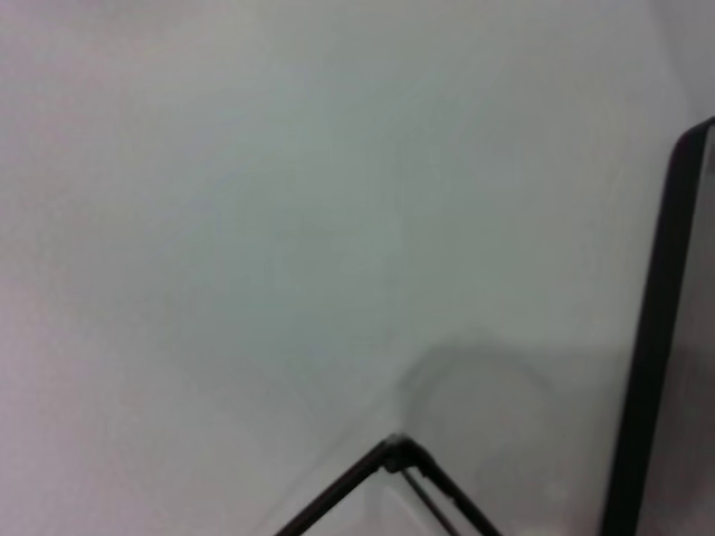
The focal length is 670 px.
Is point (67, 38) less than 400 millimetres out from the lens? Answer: Yes.
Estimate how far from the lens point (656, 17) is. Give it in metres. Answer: I'd estimate 0.239 metres.
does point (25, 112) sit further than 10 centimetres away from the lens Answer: Yes.
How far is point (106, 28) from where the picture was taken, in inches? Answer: The camera is 7.5 inches from point (106, 28).
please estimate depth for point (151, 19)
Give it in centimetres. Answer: It's 19.3 centimetres away.
